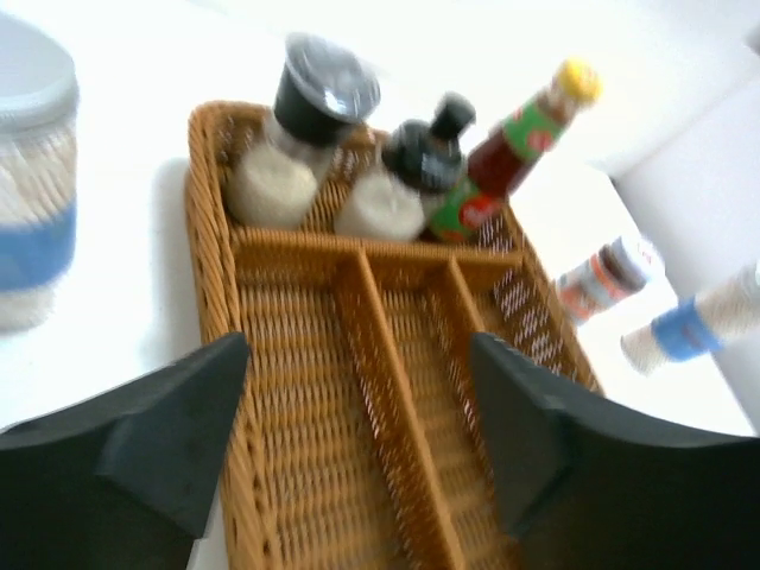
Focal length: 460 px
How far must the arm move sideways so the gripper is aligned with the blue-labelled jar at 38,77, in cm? 11.0 centimeters left
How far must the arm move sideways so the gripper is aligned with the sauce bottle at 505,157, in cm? 10.7 centimeters right
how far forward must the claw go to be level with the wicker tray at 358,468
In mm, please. 16 millimeters
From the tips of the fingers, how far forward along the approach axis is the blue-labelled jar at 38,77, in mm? 75 millimeters
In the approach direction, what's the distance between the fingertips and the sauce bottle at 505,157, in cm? 22.2 centimeters
